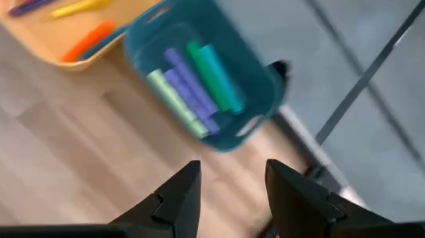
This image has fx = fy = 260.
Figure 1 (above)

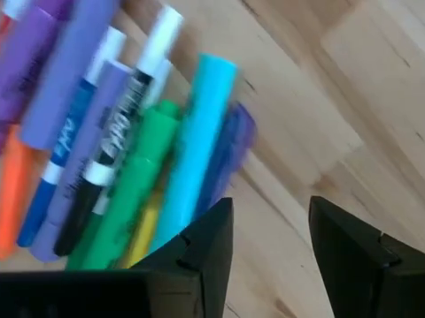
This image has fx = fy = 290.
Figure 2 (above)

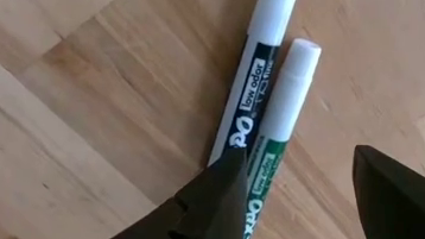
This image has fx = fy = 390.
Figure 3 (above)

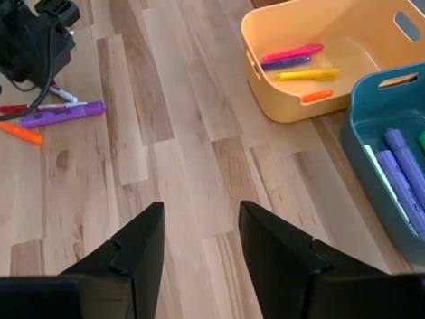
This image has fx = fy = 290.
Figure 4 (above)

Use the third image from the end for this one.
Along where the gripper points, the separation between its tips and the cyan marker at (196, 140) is three centimetres.
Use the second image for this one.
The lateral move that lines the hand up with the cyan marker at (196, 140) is three centimetres left.
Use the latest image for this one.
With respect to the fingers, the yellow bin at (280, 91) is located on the right.
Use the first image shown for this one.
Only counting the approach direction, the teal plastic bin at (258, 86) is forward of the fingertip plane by twenty-nine centimetres.
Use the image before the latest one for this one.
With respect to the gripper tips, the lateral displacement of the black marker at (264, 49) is one centimetre left.
